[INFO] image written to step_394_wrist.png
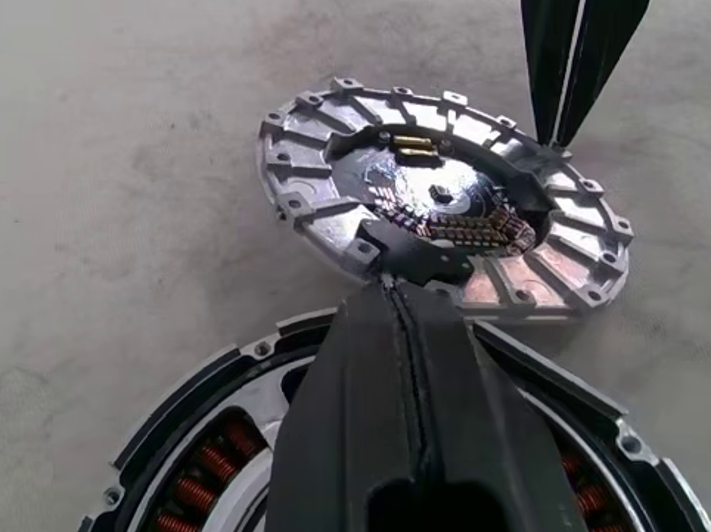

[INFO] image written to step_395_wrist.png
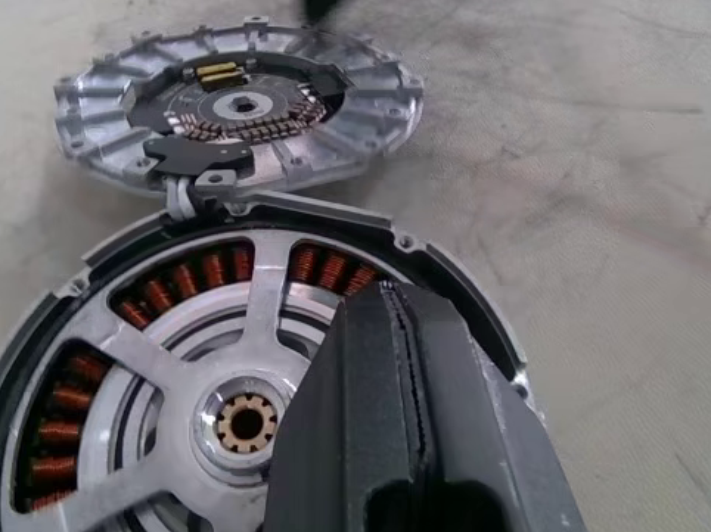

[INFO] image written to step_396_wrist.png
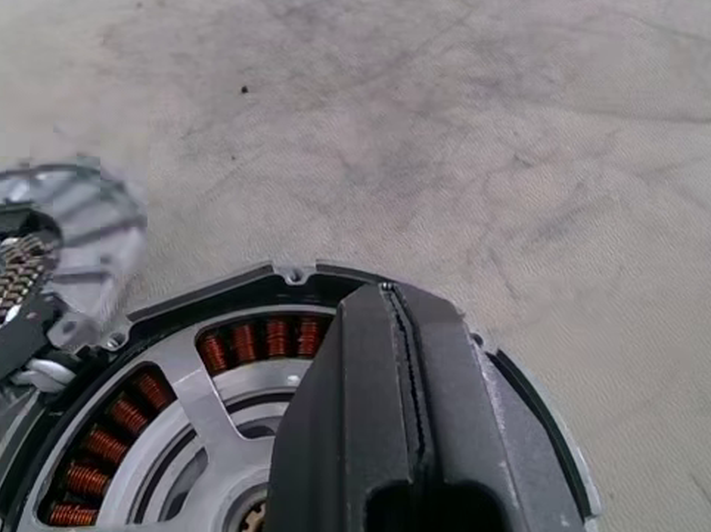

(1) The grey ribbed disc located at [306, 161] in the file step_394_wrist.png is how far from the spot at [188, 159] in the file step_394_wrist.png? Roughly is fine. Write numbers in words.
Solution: five centimetres
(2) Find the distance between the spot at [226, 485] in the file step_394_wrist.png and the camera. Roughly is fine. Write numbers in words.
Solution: ten centimetres
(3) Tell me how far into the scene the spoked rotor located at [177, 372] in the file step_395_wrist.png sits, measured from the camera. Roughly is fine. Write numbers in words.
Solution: ten centimetres
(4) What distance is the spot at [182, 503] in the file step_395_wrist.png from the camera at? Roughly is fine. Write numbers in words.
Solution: nine centimetres
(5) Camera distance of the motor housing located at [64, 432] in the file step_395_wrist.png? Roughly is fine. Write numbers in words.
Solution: ten centimetres
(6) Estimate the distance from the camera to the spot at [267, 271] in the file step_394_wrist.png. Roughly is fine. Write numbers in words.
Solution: fifteen centimetres
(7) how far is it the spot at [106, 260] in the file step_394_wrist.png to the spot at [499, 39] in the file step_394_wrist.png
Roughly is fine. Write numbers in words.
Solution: fifteen centimetres
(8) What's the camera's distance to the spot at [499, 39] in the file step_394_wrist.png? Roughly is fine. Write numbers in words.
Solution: twenty-one centimetres
